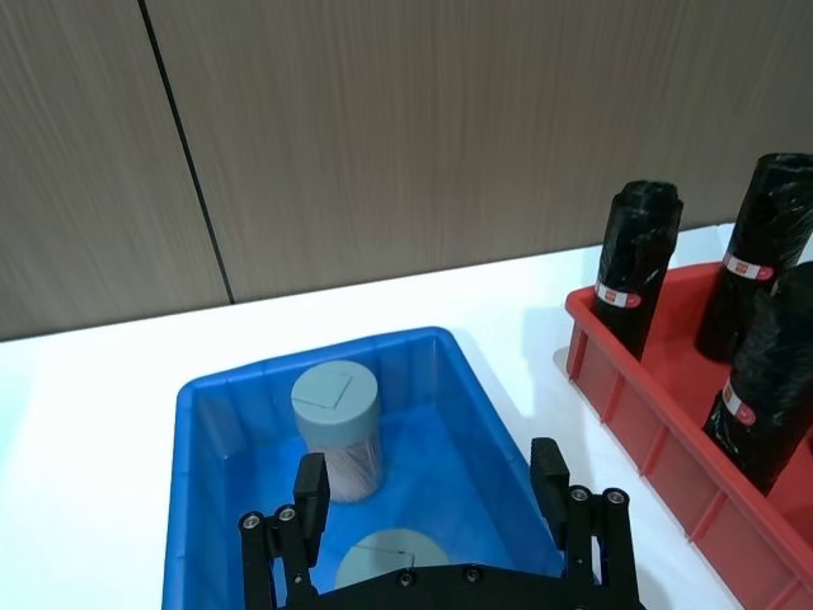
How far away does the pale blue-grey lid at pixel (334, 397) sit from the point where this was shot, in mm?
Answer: 275 mm
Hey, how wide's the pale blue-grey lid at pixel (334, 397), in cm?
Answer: 4.5 cm
